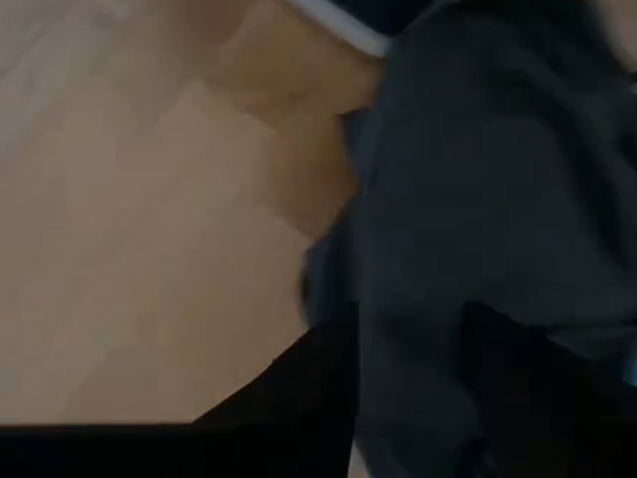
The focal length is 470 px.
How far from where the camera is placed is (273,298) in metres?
0.19

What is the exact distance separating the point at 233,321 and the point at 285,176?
0.201ft

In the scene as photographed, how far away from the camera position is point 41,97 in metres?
0.21

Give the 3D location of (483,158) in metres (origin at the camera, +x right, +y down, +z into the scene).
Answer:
(0.059, -0.029, 0.161)

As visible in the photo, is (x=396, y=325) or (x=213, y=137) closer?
(x=396, y=325)

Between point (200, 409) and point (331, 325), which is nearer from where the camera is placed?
point (331, 325)

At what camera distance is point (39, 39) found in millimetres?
217

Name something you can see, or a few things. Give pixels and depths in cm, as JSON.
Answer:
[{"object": "garment", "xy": [526, 192], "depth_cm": 15.8}]

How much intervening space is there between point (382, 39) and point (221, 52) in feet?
0.23

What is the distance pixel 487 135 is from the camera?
164 mm

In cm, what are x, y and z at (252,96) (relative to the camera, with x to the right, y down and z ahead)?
(-2.8, -6.1, 20.3)

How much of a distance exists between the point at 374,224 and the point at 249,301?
0.06m

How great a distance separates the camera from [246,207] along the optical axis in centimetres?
19.4

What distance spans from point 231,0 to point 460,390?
0.614 ft

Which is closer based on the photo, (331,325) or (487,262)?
(331,325)

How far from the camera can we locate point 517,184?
0.520ft

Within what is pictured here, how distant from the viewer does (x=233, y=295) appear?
18.9 cm

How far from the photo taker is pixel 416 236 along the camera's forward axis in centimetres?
15.4
